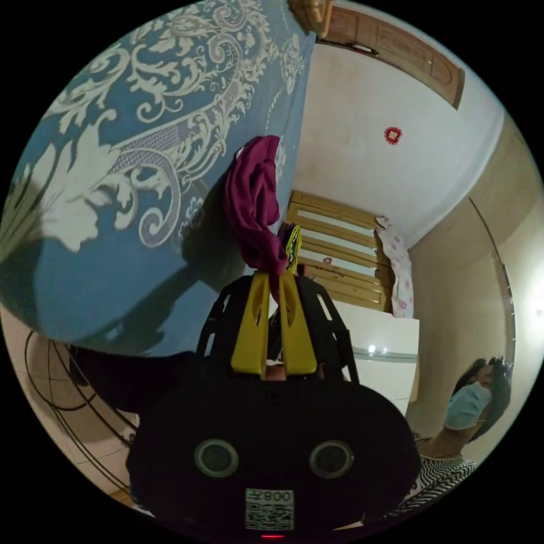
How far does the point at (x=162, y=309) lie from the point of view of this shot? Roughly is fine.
Roughly 20 cm.
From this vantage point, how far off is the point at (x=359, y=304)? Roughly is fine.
That's 242 cm.
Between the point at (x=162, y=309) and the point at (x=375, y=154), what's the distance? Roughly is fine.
Around 346 cm, point to point.
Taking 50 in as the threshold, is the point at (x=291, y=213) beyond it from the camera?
Yep
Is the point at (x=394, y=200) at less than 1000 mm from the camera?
Nope
